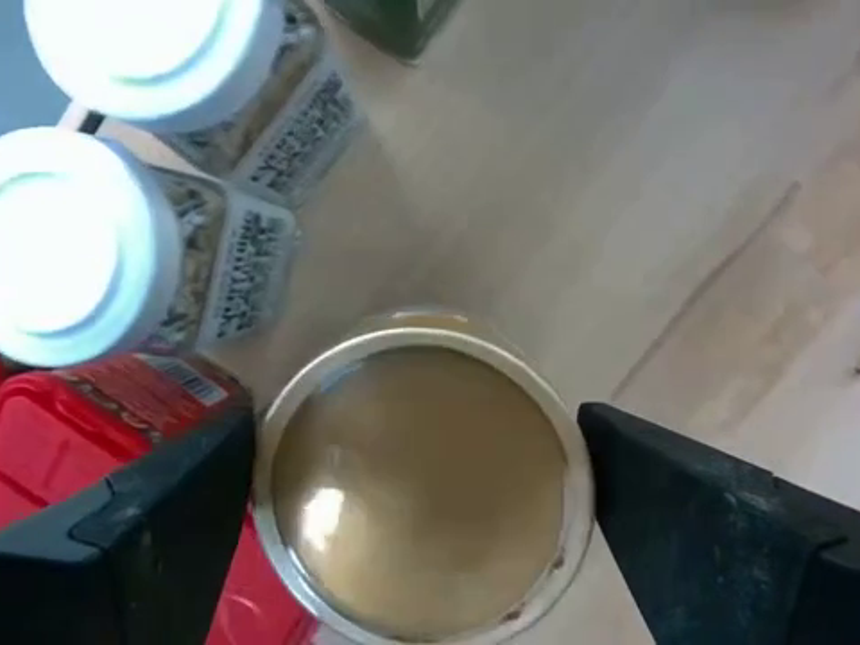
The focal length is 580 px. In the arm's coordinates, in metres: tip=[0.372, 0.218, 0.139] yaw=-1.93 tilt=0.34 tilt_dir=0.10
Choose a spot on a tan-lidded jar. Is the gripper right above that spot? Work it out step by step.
Tan-lidded jar: at (418, 475)
Where the gripper would land: (410, 428)
Gap right in the picture ≈ 0.002 m
Gap up in the picture ≈ -0.003 m
Picture right, in the arm's axes = (cos(yaw), sin(yaw)) = (cos(-1.93), sin(-1.93)) = (-0.352, -0.936)
Picture up, in the arm's axes = (-sin(yaw), cos(yaw)) = (0.936, -0.352)
Move = gap right · picture right + gap up · picture up = 0.002 · (-0.352, -0.936) + (-0.003) · (0.936, -0.352) = (-0.004, -0.001) m
Goal = tip + move = (0.372, 0.218) + (-0.004, -0.001) = (0.368, 0.217) m
Distance to move = √((-0.004)² + (-0.001)²) = 0.004 m
Lined up (within 0.02 m)? 0.004 < 0.02, so yes
